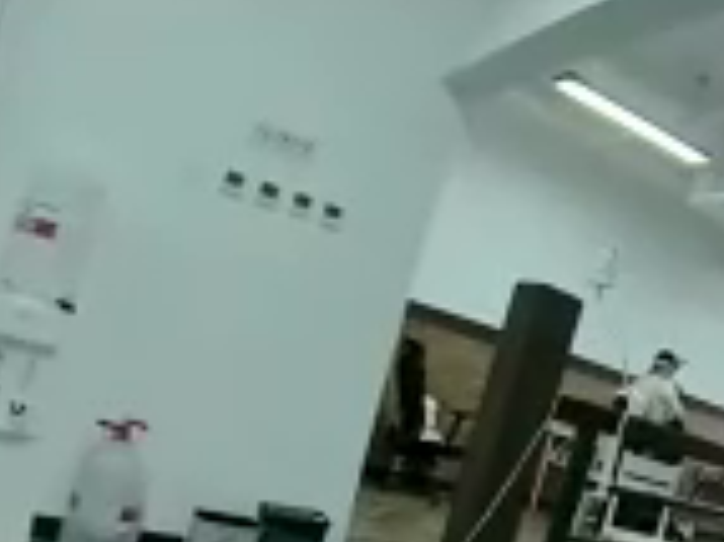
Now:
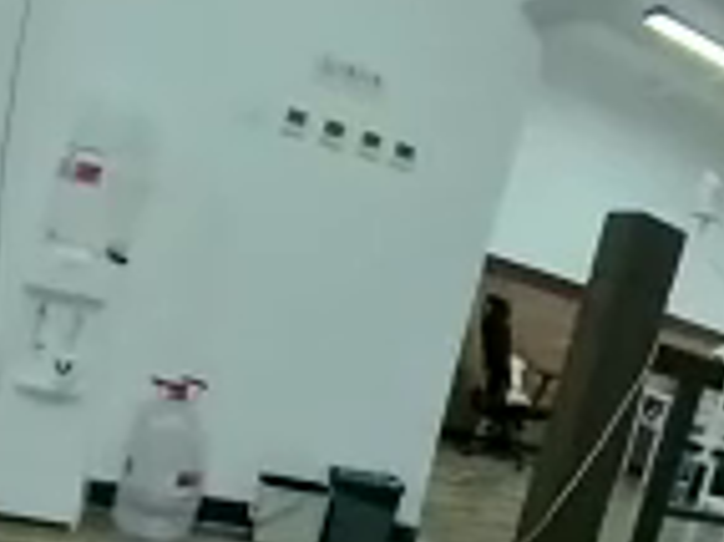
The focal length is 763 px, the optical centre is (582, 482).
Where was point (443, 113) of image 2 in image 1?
[368, 178]
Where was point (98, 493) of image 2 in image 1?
[44, 528]
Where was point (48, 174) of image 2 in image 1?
[4, 228]
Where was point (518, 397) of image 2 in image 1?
[432, 436]
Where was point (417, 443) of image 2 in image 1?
[342, 481]
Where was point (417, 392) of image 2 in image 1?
[340, 436]
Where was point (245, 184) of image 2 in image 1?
[186, 241]
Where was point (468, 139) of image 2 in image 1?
[391, 201]
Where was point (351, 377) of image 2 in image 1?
[279, 419]
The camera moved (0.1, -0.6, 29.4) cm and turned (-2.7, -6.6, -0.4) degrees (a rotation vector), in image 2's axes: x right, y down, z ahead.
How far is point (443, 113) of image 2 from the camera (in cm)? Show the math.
In image 1: (368, 178)
Lens distortion: too large to triangulate
Depth ≈ 272.1 cm
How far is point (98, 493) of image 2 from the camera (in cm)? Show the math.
In image 1: (44, 528)
Lens distortion: too large to triangulate
Depth ≈ 248.5 cm
